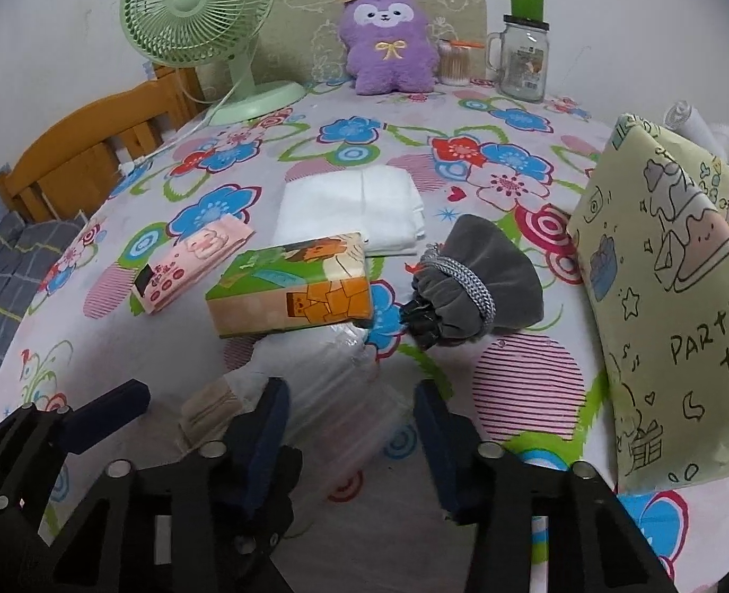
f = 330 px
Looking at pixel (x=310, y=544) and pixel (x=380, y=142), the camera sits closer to pixel (x=310, y=544).
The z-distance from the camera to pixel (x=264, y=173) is 27.7 cm.
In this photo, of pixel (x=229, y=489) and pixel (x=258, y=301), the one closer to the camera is pixel (x=229, y=489).
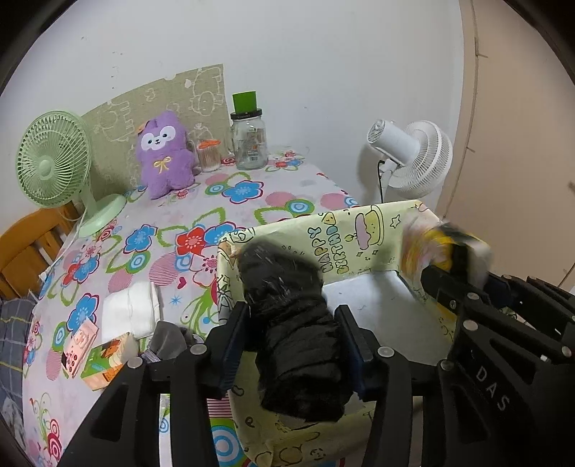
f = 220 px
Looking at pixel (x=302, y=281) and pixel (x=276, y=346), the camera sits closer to pixel (x=276, y=346).
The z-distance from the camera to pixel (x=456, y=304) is 8.8 cm.
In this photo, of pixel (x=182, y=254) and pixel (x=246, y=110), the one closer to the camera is pixel (x=182, y=254).
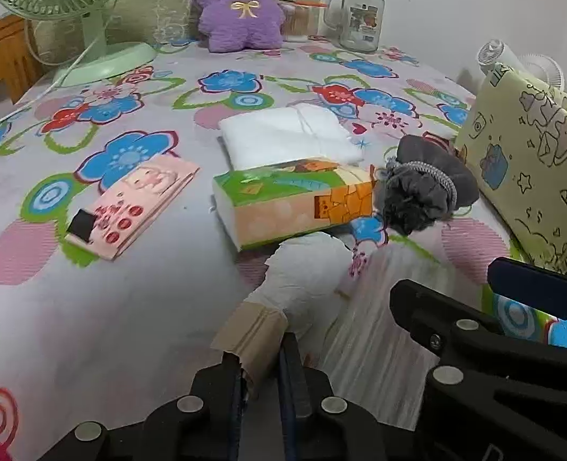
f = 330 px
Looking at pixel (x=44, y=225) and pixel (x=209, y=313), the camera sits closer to pixel (x=209, y=313).
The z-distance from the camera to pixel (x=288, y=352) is 10.3 cm.
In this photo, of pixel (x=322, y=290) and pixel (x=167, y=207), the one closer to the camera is pixel (x=322, y=290).
